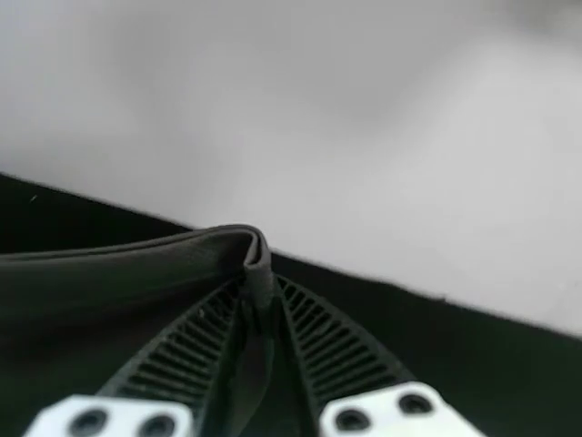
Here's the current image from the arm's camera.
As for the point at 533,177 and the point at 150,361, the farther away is the point at 533,177.
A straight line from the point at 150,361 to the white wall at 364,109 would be 8.3 inches long.
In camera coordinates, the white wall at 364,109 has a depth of 10.2 inches.
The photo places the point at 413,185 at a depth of 11.0 inches.
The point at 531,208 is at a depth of 11.1 inches.
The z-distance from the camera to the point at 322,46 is 9.7 inches.
